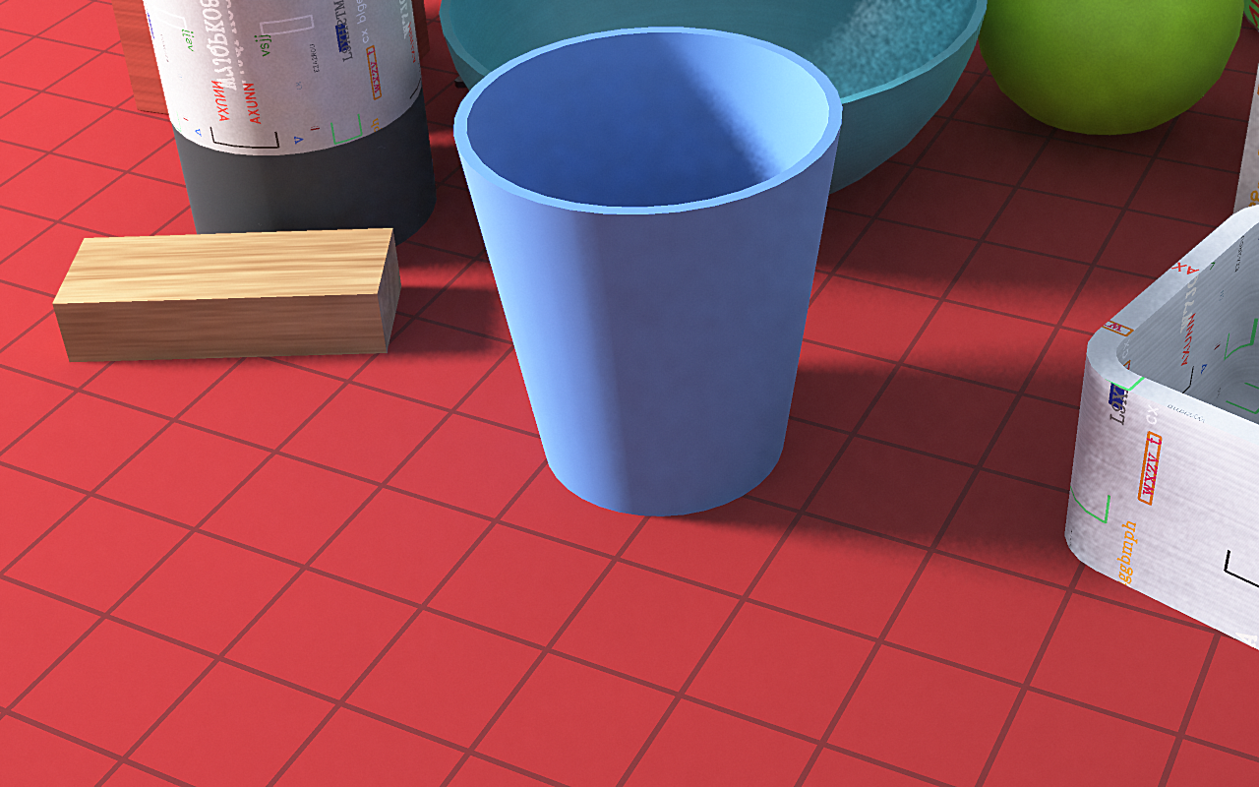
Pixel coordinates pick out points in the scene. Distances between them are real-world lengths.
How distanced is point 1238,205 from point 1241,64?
0.106 meters

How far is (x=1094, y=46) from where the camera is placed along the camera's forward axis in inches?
21.33

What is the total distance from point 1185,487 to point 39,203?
14.71 inches

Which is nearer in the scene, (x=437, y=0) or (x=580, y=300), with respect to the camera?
(x=580, y=300)

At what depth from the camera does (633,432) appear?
1.408 feet

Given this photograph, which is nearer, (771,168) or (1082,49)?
(771,168)

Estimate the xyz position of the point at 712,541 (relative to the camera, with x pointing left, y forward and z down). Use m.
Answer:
(-0.020, 0.441, 0.036)

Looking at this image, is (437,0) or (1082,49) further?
(437,0)

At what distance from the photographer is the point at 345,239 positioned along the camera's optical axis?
0.523 metres

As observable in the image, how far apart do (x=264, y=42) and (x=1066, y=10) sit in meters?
0.234

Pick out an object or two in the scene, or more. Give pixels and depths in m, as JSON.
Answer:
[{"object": "block", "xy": [230, 295], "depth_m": 0.502}]

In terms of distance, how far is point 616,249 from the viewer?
390mm

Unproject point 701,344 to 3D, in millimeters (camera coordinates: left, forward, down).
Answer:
(-16, 411, -11)

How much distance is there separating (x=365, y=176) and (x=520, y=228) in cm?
15.1

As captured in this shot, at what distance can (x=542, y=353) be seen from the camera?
42.6cm

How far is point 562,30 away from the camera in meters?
0.610

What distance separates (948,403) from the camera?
48.0 centimetres

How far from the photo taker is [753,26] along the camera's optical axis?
2.046 feet
